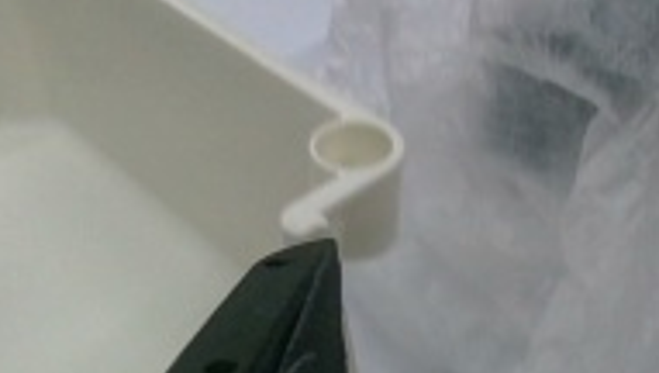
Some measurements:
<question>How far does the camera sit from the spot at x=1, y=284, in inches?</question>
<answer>Estimated at 9.3 inches.</answer>
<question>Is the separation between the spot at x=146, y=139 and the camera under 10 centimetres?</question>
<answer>No.</answer>
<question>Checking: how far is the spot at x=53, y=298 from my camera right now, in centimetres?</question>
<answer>Its depth is about 23.1 centimetres.</answer>
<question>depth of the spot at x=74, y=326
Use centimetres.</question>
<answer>22.3 centimetres, roughly.</answer>
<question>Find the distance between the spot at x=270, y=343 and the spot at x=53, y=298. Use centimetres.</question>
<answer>Roughly 17.1 centimetres in a straight line.</answer>
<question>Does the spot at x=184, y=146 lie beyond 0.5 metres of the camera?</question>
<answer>No.</answer>
